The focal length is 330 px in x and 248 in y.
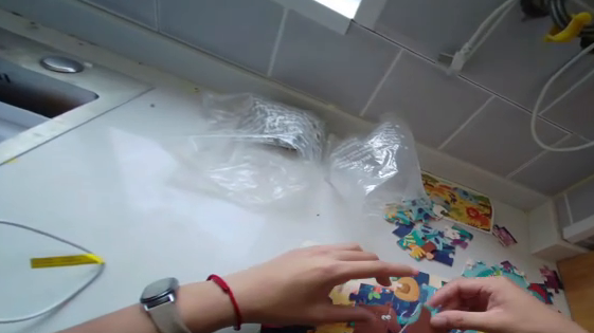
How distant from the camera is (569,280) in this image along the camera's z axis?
413mm

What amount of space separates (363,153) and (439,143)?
0.621ft

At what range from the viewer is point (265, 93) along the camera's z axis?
554 millimetres

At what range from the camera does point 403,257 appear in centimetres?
41.3

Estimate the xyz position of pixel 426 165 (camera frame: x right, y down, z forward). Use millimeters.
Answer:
(228, -9, 569)

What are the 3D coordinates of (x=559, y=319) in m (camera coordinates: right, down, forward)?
(0.221, 0.174, 0.211)

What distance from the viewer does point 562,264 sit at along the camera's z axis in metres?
0.439

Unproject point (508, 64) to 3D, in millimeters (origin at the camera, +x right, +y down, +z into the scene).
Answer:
(264, -179, 392)

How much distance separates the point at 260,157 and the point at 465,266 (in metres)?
0.358

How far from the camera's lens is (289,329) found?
1.026ft

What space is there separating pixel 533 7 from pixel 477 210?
37.7 cm

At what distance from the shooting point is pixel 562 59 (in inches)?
14.35

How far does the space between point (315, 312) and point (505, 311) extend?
172 mm

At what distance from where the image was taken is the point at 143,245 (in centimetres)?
37.0

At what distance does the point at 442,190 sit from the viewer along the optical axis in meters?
0.535

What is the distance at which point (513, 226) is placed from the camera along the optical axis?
1.663 ft

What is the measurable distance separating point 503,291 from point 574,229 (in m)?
0.310
